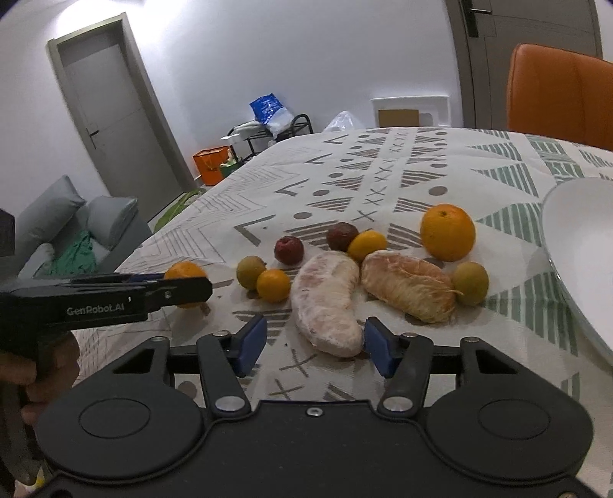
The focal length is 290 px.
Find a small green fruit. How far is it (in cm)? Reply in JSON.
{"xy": [470, 282], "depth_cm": 15.3}
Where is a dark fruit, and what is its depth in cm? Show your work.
Location: (341, 236)
Edges: (329, 228), (350, 243)
Size in the image = sqrt((350 - 329)^2 + (243 - 228)^2) = 26 px
True size ≈ 2.0 cm
Distance from the camera = focal length * true size / size in the image = 290 * 2.0 / 26 = 22.3 cm
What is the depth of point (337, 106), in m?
1.634
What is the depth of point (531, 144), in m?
0.292
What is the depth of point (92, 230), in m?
1.442
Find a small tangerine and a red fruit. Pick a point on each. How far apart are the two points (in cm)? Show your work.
Small tangerine: pixel (273, 285), depth ≈ 19.9 cm
Red fruit: pixel (288, 250), depth ≈ 23.1 cm
Offset across the image ≈ 2.7 cm
Depth offset = 23.1 - 19.9 = 3.2 cm
Total distance = sqrt(offset across the image^2 + depth offset^2) = sqrt(2.7^2 + 3.2^2) = 4.2 cm
